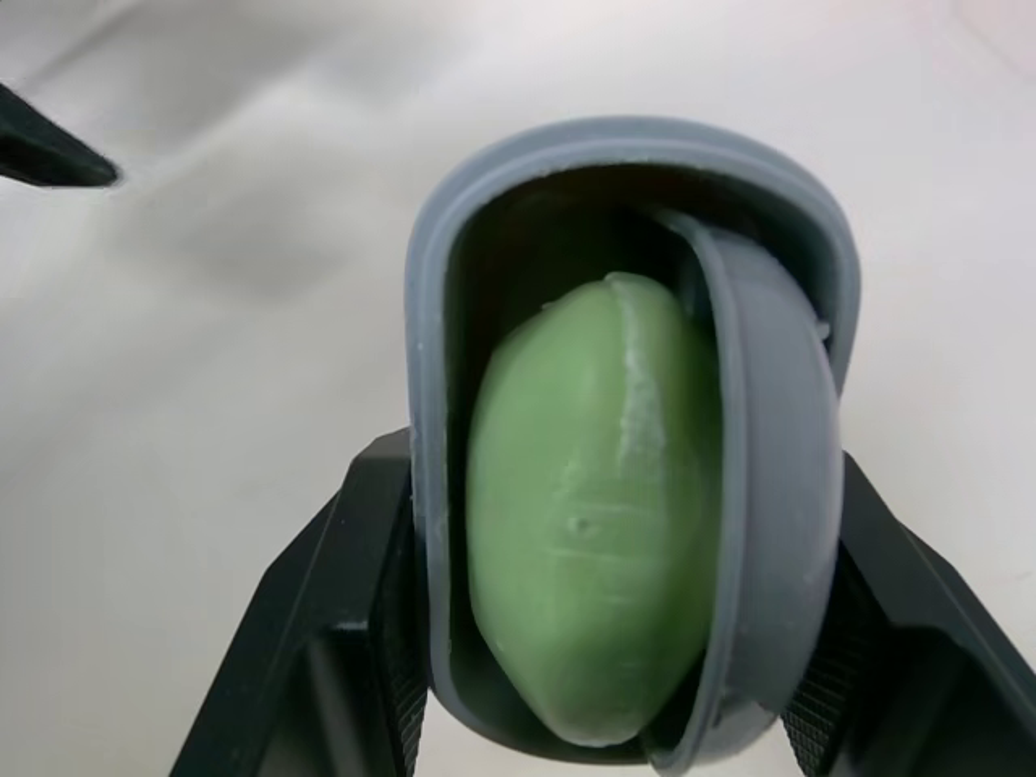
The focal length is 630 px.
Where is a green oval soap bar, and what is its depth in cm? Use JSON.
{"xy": [590, 517], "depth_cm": 5.5}
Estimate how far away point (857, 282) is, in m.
0.072
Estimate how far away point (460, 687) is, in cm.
6.9
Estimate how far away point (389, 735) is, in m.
0.061
